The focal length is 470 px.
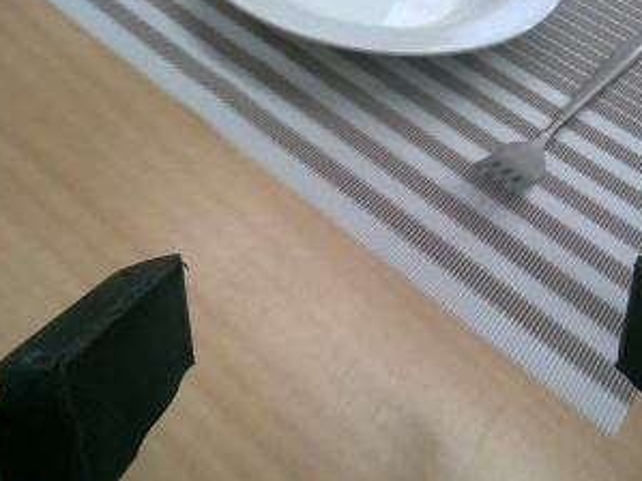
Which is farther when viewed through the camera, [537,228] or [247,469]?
[537,228]

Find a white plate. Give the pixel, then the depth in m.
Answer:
(391, 13), 0.266 m

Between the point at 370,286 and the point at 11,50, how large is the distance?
8.32 inches

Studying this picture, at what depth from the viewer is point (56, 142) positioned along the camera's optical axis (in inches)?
8.44

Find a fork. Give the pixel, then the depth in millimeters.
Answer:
[555, 123], 231 millimeters

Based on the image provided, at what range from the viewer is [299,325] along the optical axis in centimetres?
17.6

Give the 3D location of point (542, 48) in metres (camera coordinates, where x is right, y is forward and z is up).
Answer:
(0.130, 0.264, 0.113)

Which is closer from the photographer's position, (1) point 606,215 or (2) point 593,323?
(2) point 593,323

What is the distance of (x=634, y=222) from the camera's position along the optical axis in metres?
0.20

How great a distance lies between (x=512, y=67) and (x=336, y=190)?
134 millimetres

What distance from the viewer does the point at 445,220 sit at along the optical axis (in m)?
0.20

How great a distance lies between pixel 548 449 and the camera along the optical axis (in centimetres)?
15.6

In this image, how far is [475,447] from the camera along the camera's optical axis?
156mm

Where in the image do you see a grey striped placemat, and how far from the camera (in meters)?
[413, 215], 0.202 meters

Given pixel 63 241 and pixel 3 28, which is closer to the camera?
pixel 63 241

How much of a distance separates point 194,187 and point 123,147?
3.9 cm

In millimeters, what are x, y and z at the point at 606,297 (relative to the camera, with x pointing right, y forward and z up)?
(120, 185, -24)

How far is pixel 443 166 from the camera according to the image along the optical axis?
0.22 metres

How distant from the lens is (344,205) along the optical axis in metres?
0.20

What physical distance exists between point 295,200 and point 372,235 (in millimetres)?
37
